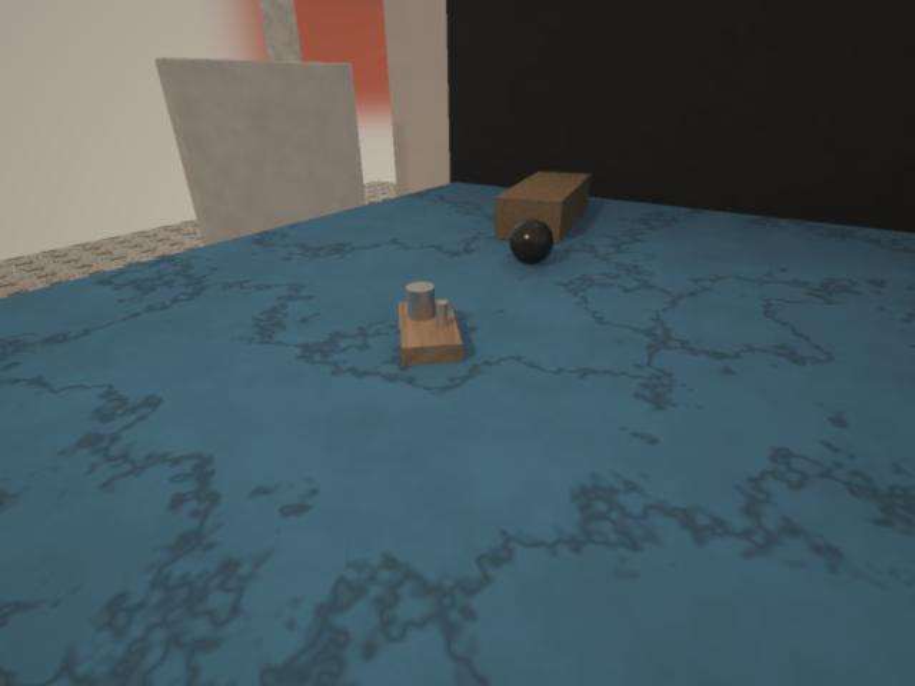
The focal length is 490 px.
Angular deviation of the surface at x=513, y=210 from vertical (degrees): 0
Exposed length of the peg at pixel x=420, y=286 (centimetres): 2.1
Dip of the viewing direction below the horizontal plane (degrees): 28
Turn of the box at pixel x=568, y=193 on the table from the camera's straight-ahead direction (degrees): 23
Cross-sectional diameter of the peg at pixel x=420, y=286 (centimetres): 1.9
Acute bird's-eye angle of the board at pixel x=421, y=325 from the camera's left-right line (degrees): 83
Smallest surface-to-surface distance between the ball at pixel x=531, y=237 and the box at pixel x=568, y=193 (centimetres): 5.0
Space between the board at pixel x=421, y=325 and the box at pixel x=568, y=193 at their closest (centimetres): 21.3
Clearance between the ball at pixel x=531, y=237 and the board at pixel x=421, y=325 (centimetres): 12.3
